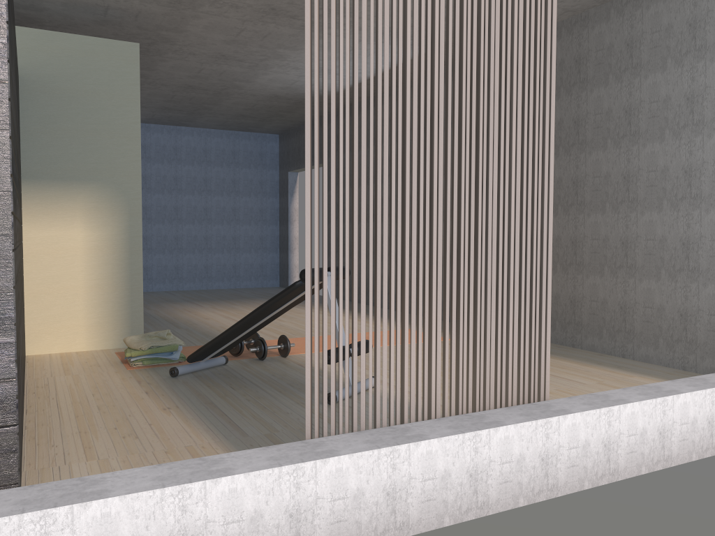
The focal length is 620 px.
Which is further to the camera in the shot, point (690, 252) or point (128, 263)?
point (128, 263)

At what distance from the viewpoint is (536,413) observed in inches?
93.0

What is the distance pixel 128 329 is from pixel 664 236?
4235 mm

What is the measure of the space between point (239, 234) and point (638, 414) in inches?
359

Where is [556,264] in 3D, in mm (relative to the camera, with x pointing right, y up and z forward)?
(1723, 27, 5371)

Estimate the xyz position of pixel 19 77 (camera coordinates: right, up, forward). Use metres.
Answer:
(-2.57, 1.45, 4.71)

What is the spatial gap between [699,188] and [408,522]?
132 inches

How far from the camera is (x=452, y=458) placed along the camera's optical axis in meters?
2.10

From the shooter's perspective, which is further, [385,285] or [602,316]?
[602,316]

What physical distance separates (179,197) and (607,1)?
24.7 feet

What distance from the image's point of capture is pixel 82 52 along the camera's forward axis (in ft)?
16.1

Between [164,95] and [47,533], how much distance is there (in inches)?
293

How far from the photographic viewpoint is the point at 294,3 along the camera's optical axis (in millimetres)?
4873

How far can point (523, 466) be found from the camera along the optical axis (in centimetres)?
226

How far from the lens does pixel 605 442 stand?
2455mm

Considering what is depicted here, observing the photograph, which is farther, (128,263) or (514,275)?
(128,263)

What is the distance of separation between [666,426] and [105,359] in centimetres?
382

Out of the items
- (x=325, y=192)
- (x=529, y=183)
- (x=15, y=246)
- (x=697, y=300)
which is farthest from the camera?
(x=697, y=300)

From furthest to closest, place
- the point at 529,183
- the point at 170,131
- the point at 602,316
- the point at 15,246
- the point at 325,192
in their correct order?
the point at 170,131 → the point at 602,316 → the point at 529,183 → the point at 15,246 → the point at 325,192

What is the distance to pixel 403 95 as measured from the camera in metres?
2.23

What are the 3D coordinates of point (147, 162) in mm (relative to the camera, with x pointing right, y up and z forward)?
(-3450, 1740, 10182)

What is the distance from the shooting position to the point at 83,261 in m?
4.97

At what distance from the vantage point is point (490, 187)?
2387 mm
